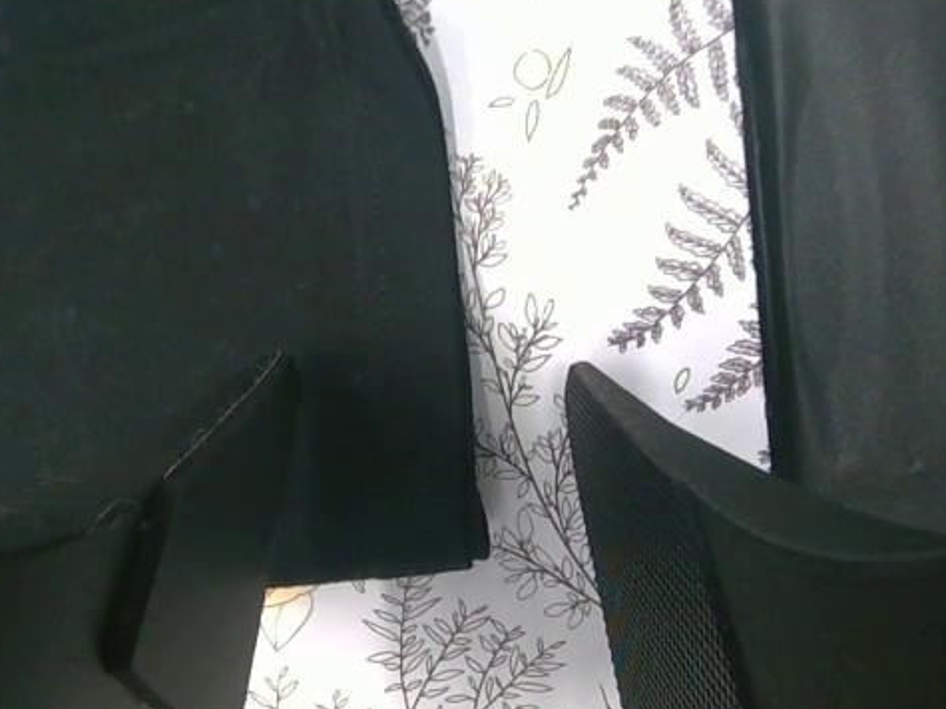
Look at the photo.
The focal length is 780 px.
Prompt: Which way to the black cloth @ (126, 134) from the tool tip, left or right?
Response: left

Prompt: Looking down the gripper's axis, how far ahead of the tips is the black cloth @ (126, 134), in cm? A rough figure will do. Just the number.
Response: 4

